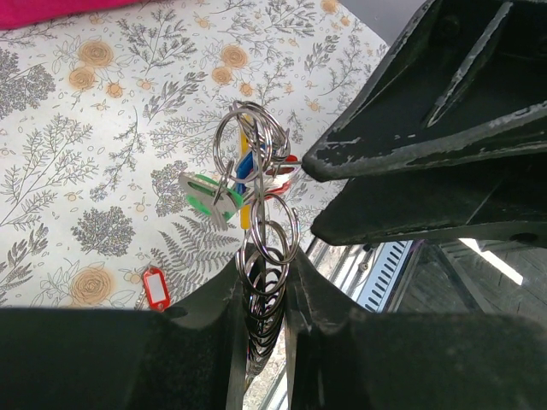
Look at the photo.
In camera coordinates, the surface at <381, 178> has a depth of 5.3 inches.
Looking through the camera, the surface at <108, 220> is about 14.6 inches away.
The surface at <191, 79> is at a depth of 17.8 inches.
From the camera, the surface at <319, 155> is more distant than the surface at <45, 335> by 2.6 inches.
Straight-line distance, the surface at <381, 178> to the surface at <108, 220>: 13.0 inches.
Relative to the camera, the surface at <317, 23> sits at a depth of 22.0 inches.
